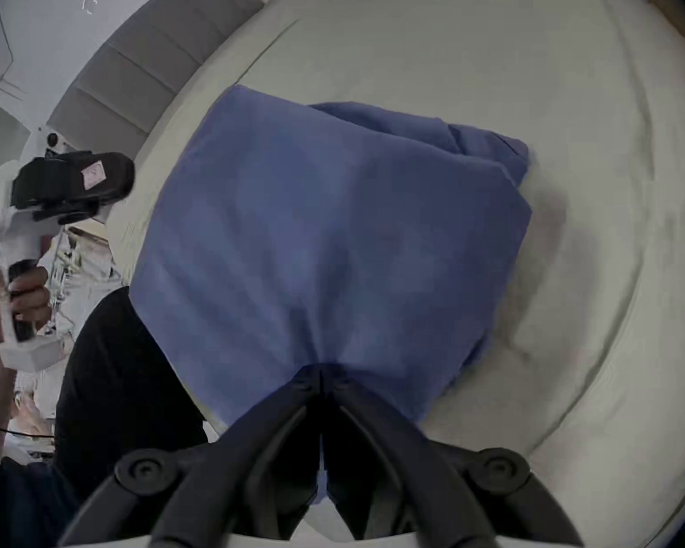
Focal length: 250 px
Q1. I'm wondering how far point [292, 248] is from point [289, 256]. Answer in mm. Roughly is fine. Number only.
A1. 4

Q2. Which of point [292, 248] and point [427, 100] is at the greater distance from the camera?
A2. point [427, 100]

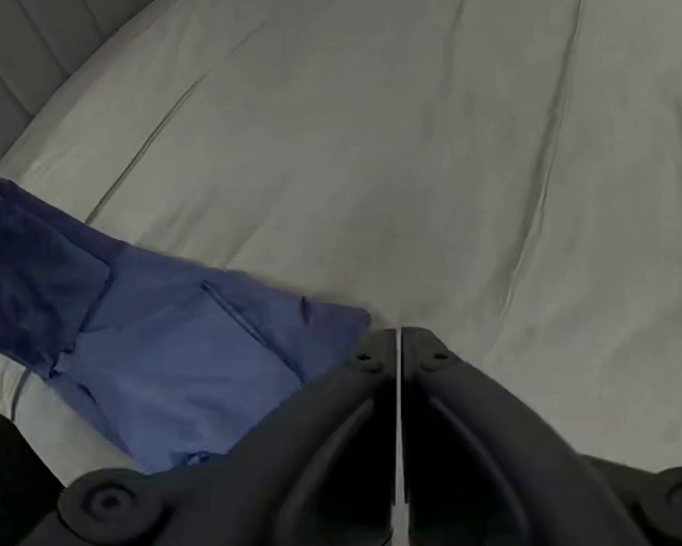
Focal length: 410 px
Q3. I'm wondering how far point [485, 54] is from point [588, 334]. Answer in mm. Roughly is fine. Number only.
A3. 333

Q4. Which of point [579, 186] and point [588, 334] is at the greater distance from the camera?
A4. point [579, 186]

